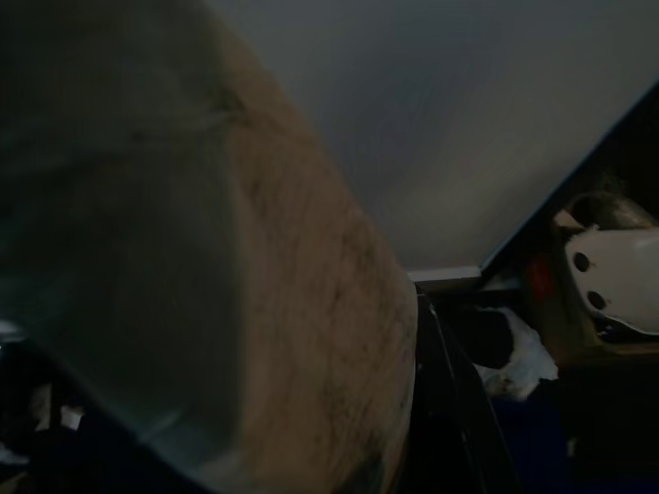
camera range to the surface at (188, 272): 72mm
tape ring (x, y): Not found
blurred tan-grey mass (x, y): (207, 278)
